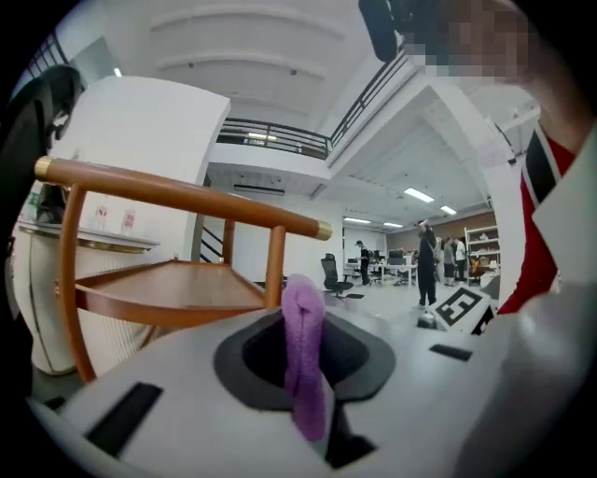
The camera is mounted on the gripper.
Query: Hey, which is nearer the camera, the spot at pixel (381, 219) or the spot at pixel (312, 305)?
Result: the spot at pixel (312, 305)
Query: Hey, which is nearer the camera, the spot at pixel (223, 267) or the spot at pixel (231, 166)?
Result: the spot at pixel (223, 267)
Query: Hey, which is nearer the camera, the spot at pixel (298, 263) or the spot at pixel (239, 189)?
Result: the spot at pixel (239, 189)
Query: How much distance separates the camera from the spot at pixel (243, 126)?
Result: 2.40 m
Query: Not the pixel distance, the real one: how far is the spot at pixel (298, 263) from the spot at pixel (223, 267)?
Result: 2.95 m
